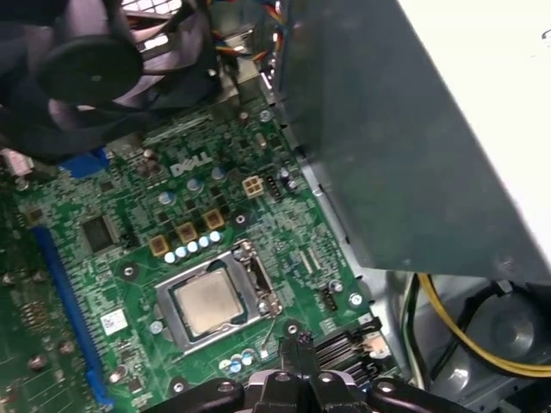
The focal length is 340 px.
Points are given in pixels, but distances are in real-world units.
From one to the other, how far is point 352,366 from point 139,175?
17.5cm

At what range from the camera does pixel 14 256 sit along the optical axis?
171 mm

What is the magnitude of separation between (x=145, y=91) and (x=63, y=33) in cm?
5.8

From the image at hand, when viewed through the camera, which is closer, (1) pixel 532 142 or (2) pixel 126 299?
(1) pixel 532 142

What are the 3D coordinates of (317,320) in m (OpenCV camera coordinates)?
(0.025, 0.067, 0.208)

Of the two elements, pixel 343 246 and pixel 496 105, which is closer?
pixel 496 105

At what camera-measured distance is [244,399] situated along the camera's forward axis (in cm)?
9.9

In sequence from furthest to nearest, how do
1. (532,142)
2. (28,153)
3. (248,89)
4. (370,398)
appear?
1. (248,89)
2. (28,153)
3. (370,398)
4. (532,142)

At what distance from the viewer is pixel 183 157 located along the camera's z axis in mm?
219

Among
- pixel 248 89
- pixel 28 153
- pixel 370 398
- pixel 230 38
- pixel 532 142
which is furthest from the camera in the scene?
pixel 248 89

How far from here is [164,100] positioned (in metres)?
0.166

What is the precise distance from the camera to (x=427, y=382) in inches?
7.92

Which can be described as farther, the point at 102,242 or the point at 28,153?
the point at 102,242

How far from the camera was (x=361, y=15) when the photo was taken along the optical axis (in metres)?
0.102

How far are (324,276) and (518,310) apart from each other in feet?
0.450

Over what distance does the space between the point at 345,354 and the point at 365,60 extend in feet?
0.537

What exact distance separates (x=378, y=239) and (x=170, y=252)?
11.9 centimetres

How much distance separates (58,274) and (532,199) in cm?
22.4

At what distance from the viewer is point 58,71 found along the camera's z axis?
113 millimetres

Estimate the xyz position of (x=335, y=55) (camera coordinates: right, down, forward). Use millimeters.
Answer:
(23, -59, 129)

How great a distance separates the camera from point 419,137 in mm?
102

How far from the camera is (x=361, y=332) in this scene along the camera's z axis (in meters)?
0.197

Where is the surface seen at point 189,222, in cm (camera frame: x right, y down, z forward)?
(-5.4, 0.7, 21.2)
